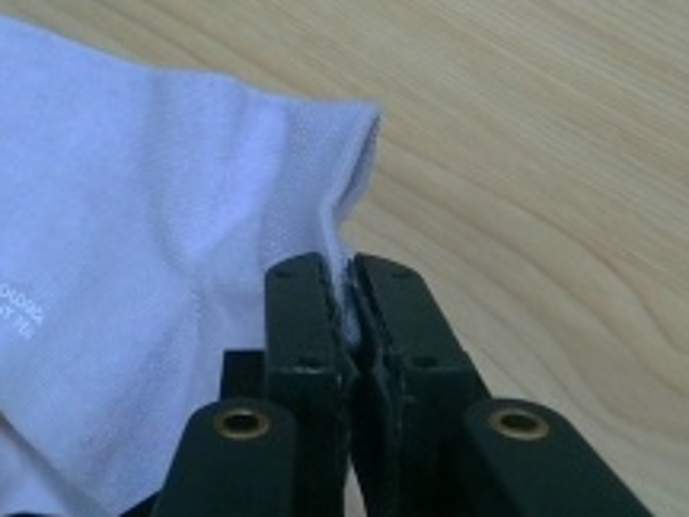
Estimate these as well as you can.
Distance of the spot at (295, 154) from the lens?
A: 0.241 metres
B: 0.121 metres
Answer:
B
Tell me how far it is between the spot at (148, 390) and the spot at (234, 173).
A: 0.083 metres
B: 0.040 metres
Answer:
B
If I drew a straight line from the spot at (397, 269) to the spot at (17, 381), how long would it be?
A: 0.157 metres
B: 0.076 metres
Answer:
B
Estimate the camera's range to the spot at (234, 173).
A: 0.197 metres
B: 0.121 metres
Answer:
B
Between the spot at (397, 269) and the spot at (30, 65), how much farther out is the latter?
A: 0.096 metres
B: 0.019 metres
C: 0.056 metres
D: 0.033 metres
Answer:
C
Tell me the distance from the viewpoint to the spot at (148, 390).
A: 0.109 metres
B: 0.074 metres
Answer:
A
